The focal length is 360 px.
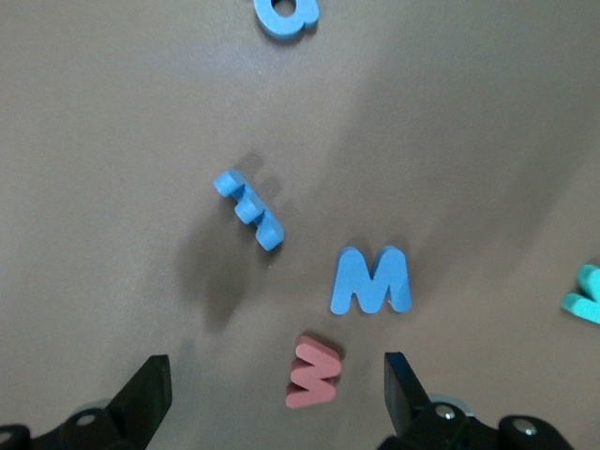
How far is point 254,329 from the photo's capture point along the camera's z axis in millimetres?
179

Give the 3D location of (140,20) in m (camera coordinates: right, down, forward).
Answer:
(-0.068, -0.086, 0.150)

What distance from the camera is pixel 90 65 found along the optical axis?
0.152 meters

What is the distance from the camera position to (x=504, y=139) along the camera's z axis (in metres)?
0.167

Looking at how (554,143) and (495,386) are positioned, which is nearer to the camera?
(554,143)

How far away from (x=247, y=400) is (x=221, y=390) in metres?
0.014

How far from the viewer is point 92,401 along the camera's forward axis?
0.597 feet

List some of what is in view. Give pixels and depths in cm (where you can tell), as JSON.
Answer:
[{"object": "blue letter", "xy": [248, 209], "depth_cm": 14.4}, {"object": "teal letter", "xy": [591, 307]}, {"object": "red letter", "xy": [314, 372], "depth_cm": 17.7}]

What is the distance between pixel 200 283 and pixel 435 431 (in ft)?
0.386

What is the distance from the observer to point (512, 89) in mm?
163

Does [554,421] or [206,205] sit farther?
[554,421]

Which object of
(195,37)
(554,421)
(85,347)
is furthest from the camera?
(554,421)

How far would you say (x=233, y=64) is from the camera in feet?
0.508

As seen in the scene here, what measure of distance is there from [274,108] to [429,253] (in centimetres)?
10.0

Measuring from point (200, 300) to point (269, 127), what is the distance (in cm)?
8.8

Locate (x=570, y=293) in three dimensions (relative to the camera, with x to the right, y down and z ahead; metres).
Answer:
(0.136, 0.034, 0.182)

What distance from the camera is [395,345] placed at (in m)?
0.184

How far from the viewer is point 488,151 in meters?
0.168
